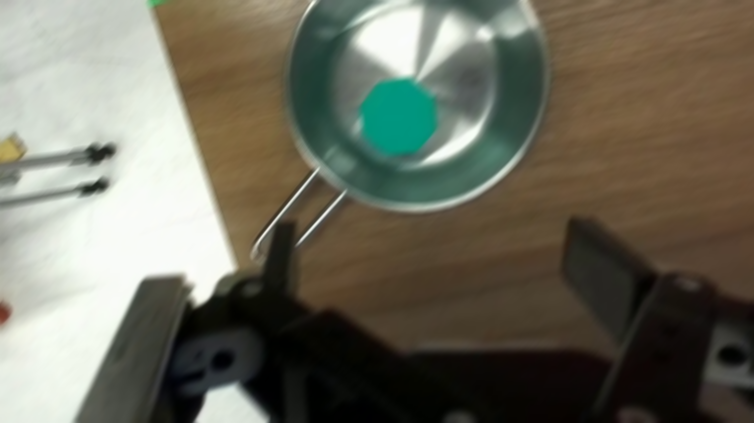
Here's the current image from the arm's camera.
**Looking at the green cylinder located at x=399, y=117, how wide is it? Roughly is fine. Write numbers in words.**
Four centimetres

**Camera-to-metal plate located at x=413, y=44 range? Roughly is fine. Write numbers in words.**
Twenty-eight centimetres

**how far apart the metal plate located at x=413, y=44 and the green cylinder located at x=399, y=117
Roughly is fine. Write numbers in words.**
Four centimetres

